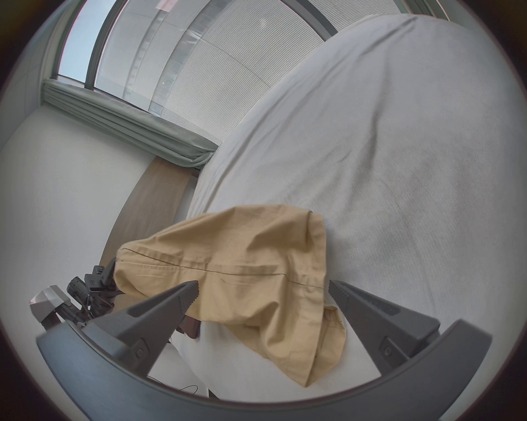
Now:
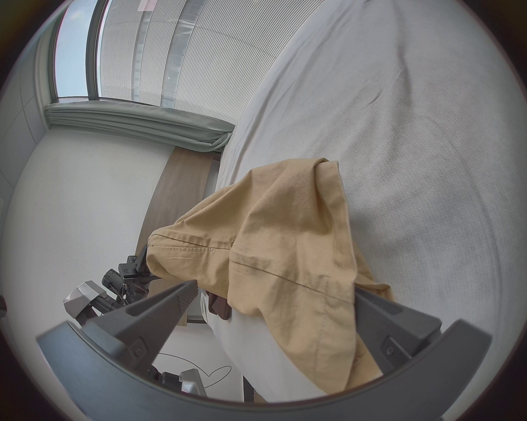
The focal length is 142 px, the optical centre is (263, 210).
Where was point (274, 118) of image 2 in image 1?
[257, 152]
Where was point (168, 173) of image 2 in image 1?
[144, 182]
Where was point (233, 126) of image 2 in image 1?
[216, 146]
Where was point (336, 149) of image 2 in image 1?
[306, 195]
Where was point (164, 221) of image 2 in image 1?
[133, 231]
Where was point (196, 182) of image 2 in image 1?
[171, 195]
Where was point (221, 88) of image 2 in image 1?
[211, 108]
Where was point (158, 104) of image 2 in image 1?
[147, 107]
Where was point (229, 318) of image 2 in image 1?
[197, 337]
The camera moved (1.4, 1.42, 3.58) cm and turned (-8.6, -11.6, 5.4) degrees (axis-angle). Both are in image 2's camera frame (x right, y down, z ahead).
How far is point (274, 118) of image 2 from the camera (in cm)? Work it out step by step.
Same point in image 1: (257, 152)
Lens distortion: too large to triangulate
Estimated depth ≈ 37.1 cm
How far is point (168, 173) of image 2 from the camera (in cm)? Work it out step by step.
Same point in image 1: (144, 182)
Lens distortion: too large to triangulate
Estimated depth ≈ 103.8 cm
